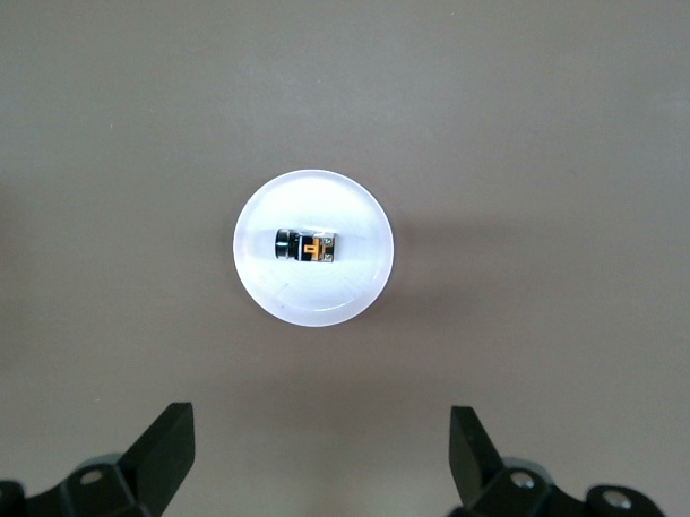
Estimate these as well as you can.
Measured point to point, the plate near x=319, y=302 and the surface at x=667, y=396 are 46.0 cm apart.
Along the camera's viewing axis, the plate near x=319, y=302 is 53.9 cm out.
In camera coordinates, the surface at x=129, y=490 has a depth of 11.0 cm.
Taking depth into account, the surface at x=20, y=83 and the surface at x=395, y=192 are 43.8 cm apart.
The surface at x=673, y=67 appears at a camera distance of 46.8 cm.
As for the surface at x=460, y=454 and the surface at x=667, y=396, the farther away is the surface at x=667, y=396.
